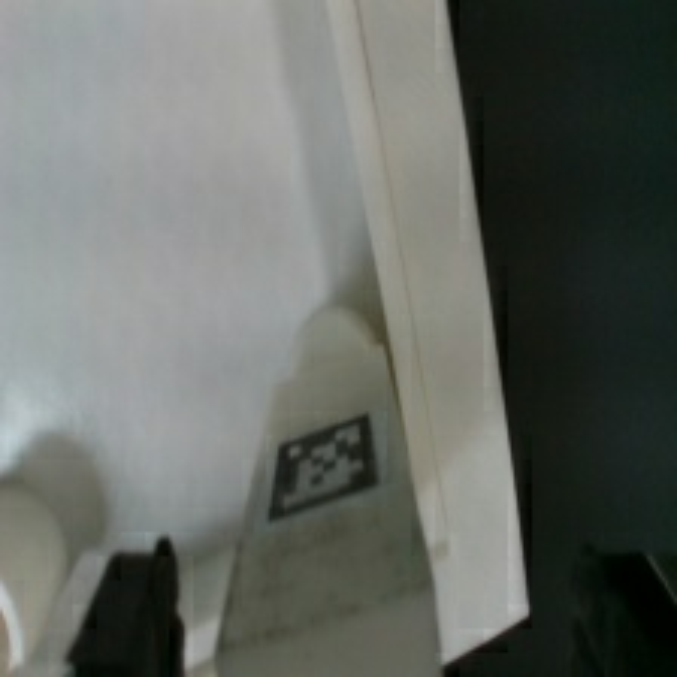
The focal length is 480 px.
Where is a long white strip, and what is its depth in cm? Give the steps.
Location: (397, 58)
Endpoints: (391, 330), (486, 313)
Apparent size = √((486 − 391)² + (330 − 313)²) = 97 px
Actual size ≈ 2.6 cm
Distance = focal length × actual size / apparent size = 480 × 2.6 / 97 = 12.9 cm
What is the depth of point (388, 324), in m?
0.13
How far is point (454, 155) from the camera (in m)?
0.12
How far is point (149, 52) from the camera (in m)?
0.14
